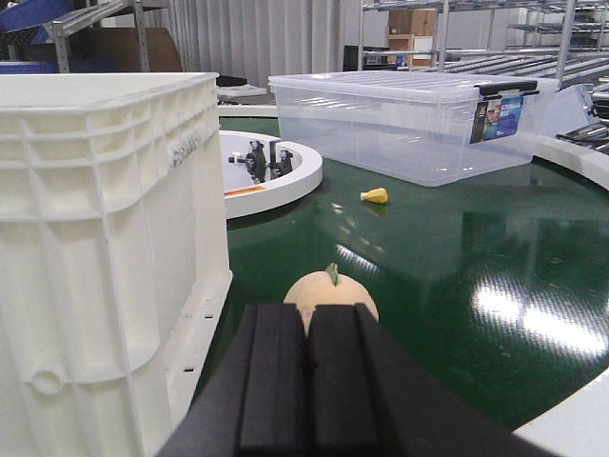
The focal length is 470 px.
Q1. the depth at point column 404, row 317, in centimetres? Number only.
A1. 45.3

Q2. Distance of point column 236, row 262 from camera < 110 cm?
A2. Yes.

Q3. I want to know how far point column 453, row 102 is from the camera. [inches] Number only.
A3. 31.1

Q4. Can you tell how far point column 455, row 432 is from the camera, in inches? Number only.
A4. 2.7

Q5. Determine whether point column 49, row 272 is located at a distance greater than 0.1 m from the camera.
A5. Yes.

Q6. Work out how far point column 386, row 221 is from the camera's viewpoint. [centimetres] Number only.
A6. 69.5

